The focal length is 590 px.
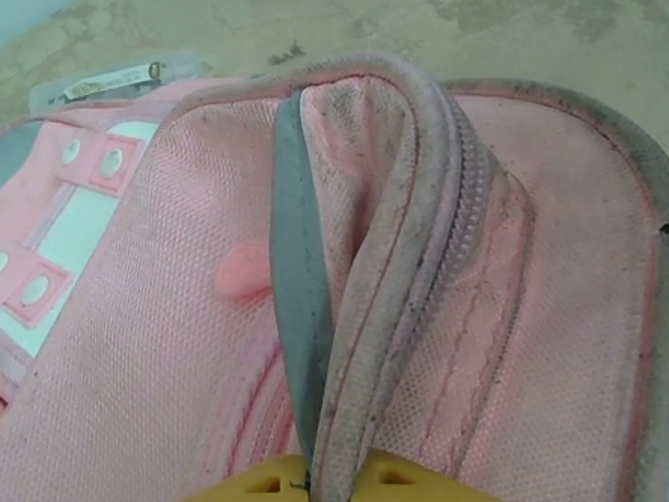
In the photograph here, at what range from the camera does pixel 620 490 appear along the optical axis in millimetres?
82

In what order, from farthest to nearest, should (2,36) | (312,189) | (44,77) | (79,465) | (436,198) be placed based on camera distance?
1. (2,36)
2. (44,77)
3. (79,465)
4. (312,189)
5. (436,198)

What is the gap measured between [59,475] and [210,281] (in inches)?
2.46

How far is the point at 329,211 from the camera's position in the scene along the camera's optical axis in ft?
0.349

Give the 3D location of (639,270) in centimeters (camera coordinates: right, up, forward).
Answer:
(5.3, -0.3, 10.3)

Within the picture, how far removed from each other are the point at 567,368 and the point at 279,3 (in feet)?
1.581

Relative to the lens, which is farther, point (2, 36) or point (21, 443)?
point (2, 36)

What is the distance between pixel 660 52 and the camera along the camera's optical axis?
397 millimetres

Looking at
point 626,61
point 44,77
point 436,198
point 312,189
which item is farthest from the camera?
point 44,77

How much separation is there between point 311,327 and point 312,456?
0.021 metres

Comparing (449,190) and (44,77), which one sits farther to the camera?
(44,77)

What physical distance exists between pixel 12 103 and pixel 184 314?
1.323 feet

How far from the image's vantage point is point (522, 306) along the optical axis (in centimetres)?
10.6

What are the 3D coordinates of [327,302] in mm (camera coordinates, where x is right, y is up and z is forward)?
(-1, -8, 96)

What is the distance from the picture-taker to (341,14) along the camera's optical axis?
19.07 inches

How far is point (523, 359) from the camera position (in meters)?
0.100

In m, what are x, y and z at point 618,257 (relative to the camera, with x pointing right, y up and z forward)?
(0.051, -0.001, 0.107)

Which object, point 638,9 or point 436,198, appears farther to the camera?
point 638,9

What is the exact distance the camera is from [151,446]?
0.144 m

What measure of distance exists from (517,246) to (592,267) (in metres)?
0.014

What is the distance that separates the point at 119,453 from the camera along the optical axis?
0.478 ft

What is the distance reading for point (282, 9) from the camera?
503 millimetres

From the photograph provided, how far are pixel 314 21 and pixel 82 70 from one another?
19.7cm
